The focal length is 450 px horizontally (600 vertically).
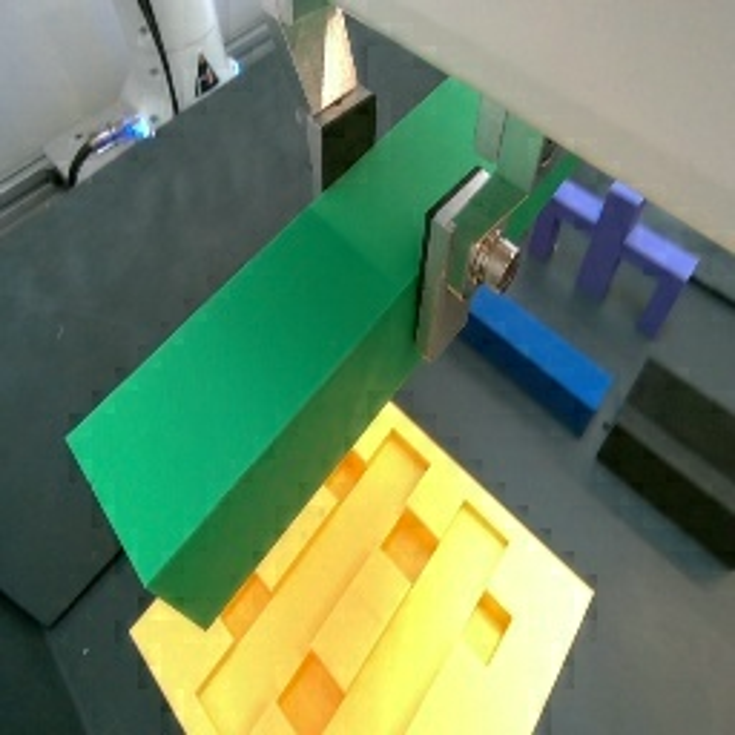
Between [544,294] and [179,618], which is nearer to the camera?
[179,618]

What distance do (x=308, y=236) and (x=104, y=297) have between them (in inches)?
12.53

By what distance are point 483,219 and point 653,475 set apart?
1.173 ft

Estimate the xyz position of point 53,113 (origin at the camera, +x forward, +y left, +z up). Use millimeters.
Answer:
(698, 479, 303)

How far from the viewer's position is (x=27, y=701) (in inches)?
11.81

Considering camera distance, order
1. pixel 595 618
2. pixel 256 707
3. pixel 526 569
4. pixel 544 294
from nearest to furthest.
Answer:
pixel 256 707 → pixel 526 569 → pixel 595 618 → pixel 544 294

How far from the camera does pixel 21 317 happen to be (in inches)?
13.56

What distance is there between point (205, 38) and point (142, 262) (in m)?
0.246

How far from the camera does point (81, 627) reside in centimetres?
36.2

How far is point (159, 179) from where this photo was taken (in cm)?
39.7

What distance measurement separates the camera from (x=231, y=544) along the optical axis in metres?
0.107

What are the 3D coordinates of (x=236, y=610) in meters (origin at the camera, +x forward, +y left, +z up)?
(0.330, 0.090, -0.132)

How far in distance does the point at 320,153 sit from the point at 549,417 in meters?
0.370

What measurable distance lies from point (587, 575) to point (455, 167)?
325mm

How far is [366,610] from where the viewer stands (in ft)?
1.016

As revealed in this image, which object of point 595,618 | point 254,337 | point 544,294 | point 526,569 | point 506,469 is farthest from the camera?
point 544,294

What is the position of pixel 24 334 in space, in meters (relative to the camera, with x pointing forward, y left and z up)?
(0.346, 0.260, 0.021)

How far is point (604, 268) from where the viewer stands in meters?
0.479

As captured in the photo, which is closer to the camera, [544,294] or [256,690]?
[256,690]

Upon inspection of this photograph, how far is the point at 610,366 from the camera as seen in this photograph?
0.461 meters

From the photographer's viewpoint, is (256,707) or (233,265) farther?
(233,265)

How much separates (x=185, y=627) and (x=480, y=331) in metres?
0.328

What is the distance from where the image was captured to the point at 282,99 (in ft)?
1.505
